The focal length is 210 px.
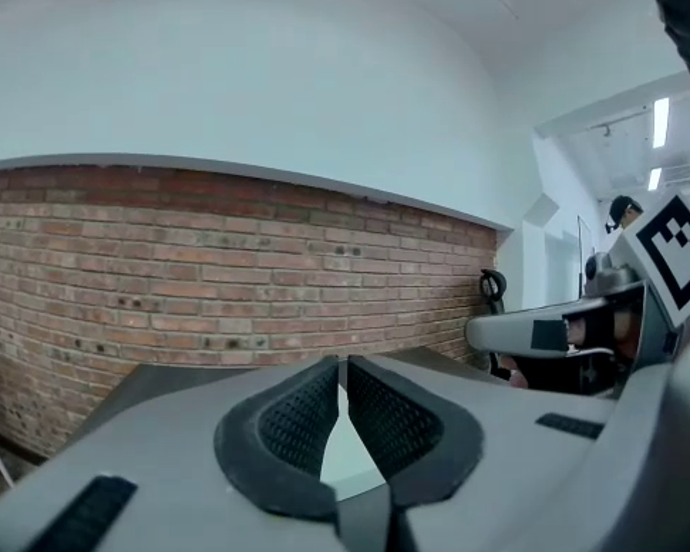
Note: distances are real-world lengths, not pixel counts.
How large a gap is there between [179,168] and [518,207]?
1.806 meters

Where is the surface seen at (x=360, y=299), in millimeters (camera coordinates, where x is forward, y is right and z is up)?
(883, 64, -97)

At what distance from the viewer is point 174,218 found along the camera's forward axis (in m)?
0.589

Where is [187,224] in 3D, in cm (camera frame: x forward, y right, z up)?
(60.9, -53.2, 16.3)

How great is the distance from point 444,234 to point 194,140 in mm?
1160

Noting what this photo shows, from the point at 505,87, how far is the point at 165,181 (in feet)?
7.545

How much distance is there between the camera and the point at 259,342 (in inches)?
28.68

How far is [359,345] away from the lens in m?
0.889

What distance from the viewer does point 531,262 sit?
117.0 centimetres

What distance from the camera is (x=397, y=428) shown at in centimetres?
7.5

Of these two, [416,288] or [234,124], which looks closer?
[234,124]

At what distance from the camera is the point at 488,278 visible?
105.8 cm

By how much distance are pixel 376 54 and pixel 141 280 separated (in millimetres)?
1375

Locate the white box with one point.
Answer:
(352,455)

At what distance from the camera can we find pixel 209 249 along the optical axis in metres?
0.647

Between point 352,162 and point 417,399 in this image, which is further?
point 352,162

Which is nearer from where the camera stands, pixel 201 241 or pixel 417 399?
pixel 417 399

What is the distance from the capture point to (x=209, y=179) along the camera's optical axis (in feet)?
2.046
